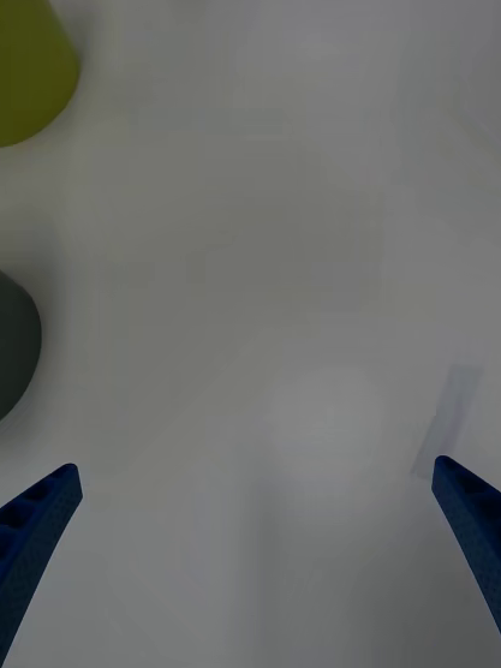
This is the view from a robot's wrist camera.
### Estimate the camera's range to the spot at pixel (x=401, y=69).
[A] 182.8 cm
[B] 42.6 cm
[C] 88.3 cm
[B] 42.6 cm

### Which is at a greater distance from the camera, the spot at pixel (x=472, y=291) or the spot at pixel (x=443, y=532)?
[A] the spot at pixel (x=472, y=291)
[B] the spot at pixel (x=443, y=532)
[A] the spot at pixel (x=472, y=291)

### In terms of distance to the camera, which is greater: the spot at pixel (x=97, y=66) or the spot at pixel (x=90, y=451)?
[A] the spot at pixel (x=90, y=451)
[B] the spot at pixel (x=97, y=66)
[B] the spot at pixel (x=97, y=66)

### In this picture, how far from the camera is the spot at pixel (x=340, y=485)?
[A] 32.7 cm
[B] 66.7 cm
[A] 32.7 cm

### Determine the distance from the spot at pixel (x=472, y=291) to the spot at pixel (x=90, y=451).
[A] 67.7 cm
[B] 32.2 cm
[B] 32.2 cm

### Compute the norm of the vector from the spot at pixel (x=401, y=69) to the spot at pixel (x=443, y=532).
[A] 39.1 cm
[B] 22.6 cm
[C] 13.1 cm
[A] 39.1 cm

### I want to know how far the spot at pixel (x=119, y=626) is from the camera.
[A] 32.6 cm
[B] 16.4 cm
[A] 32.6 cm

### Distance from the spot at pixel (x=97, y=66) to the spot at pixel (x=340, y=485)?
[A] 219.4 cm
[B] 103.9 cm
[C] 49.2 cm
[C] 49.2 cm

